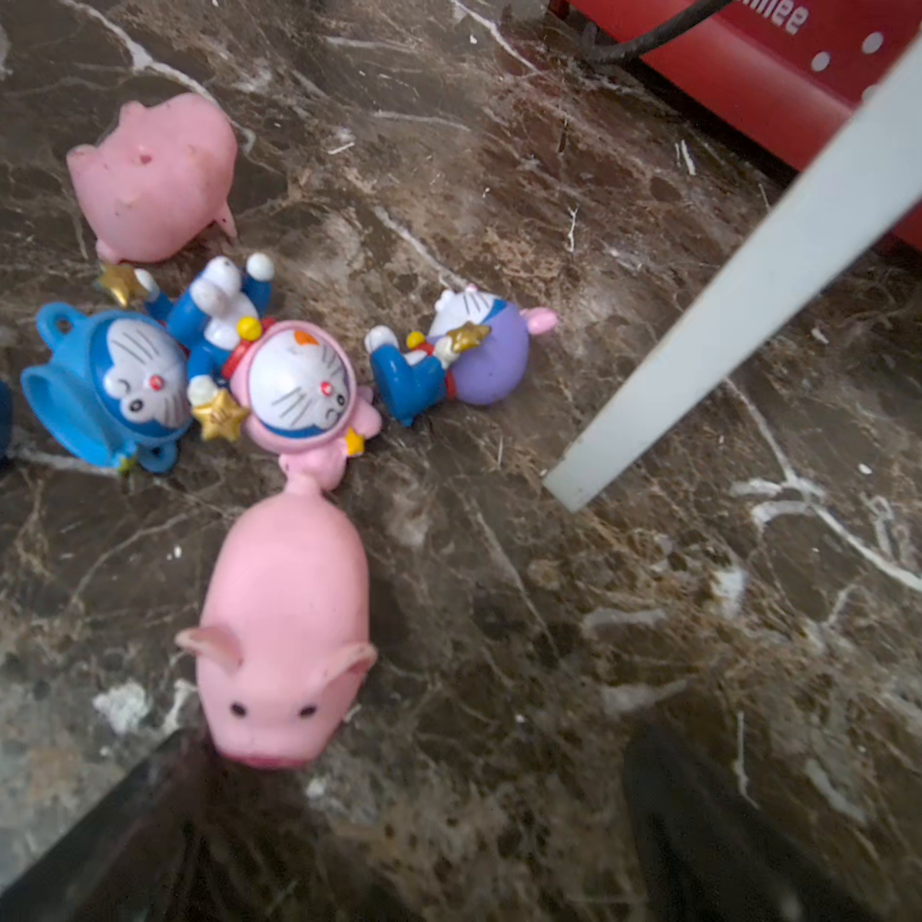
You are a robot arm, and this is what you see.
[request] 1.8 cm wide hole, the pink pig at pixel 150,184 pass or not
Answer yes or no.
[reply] no
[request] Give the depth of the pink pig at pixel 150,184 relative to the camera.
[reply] 13.5 cm
